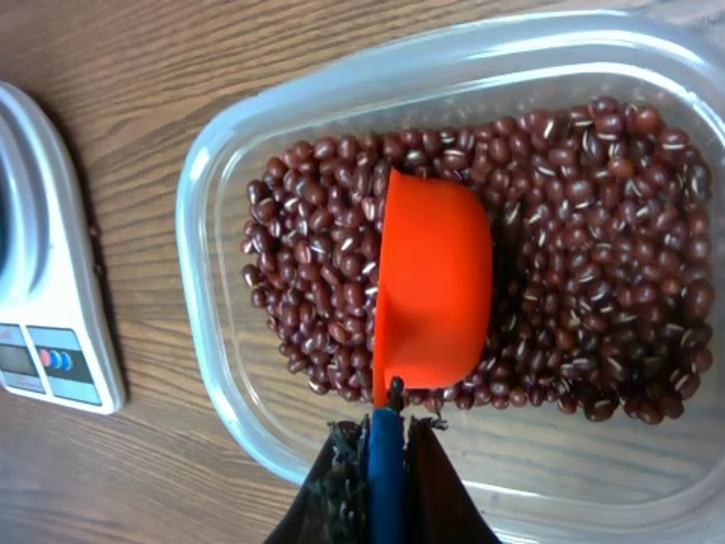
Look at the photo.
How far apart are point (277,352) and point (80,445) in real space, point to point?
1: 9.5 inches
2: 4.4 inches
-> 1
How far apart are point (268,494) and point (227,238) in real space, point to point?
1: 4.1 inches
2: 2.4 inches
3: 11.9 inches
4: 6.9 inches
-> 4
How far apart are point (272,37) and point (561,393) in real space, point to point?
1: 7.4 inches
2: 10.7 inches
-> 1
I'd like the distance from the camera to point (561,393).
1: 5.6 inches
2: 3.4 inches
3: 1.2 inches
4: 2.0 inches
-> 1
Find the distance between point (227,238) and the camera.
1: 6.5 inches
2: 14.7 inches
3: 4.3 inches
4: 9.8 inches
-> 1
Does the camera see point (80,445) from a shorter distance than point (268,494)?
1: Yes
2: No
-> 2
Point (491,386) is it farther from camera than point (272,37)?
1: No
2: Yes
-> 1
In this picture, how far from the camera is point (277,352)?
1: 5.2 inches
2: 9.9 inches
-> 2
